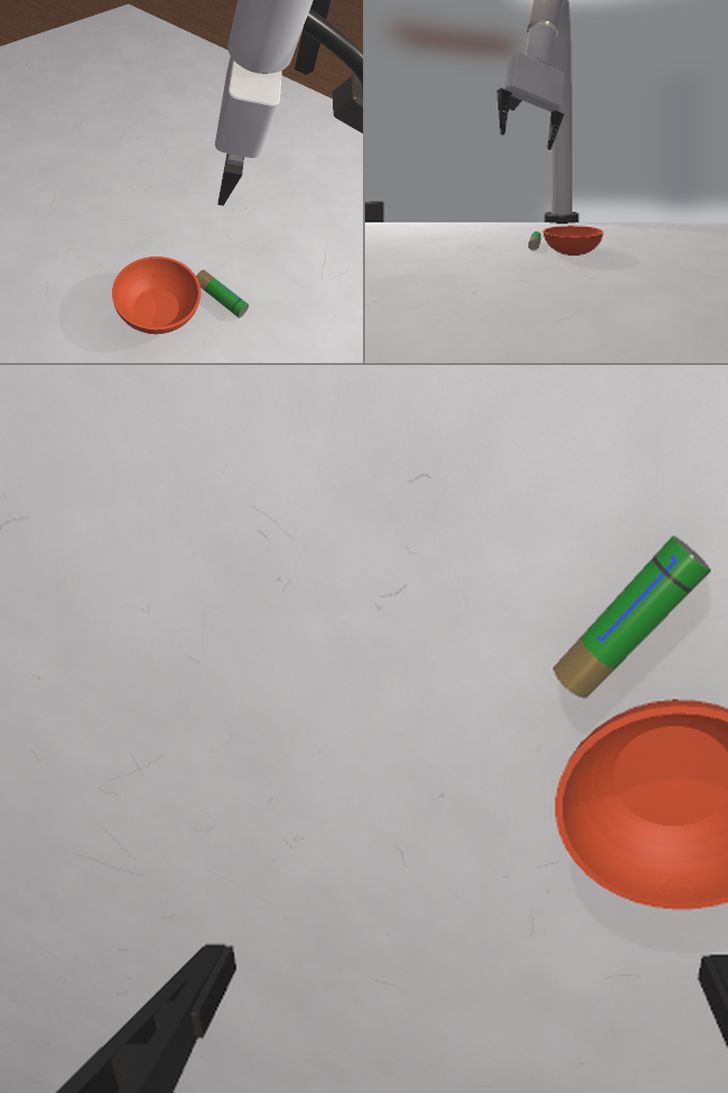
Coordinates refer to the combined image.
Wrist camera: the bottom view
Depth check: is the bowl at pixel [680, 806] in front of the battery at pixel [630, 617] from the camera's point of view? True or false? false
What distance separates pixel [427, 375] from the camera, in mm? 231 millimetres
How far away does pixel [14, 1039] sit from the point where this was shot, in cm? 56.5 centimetres
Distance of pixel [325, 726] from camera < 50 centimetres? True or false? true
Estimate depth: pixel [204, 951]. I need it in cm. 11.6 centimetres
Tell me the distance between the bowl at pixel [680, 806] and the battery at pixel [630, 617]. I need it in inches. 3.6 inches
